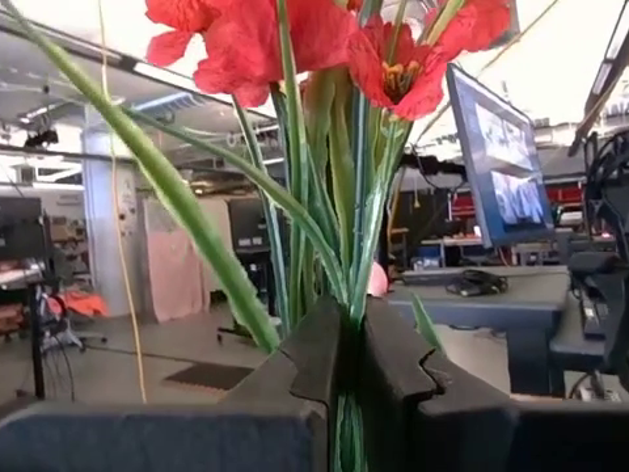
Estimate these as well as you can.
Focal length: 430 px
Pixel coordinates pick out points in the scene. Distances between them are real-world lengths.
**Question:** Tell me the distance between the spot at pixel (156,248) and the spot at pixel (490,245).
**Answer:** That's roughly 4.46 m.

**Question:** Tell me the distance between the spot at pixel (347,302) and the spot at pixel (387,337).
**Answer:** That's roughly 0.02 m.

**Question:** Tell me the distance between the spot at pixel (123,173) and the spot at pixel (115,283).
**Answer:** That's roughly 1.29 m.

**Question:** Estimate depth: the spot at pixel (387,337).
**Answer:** 0.08 m or so.

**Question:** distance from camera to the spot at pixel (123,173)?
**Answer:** Estimated at 4.92 m.

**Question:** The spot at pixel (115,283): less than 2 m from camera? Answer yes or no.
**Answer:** no

